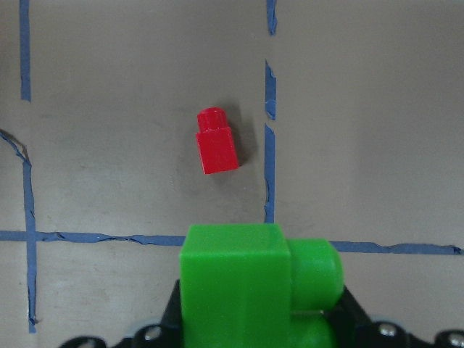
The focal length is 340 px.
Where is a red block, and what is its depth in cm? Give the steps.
Position in the image: (214, 141)
Edges: (208, 109), (221, 171)
Span in pixels = √((221 − 208)² + (171 − 109)²) = 63 px
Actual span ≈ 5.6 cm
Depth = focal length × actual span ÷ span in pixels = 340 × 5.6 ÷ 63 = 30.2 cm
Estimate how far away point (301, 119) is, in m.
0.316
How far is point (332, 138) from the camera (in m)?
0.316
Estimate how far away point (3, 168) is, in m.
0.336
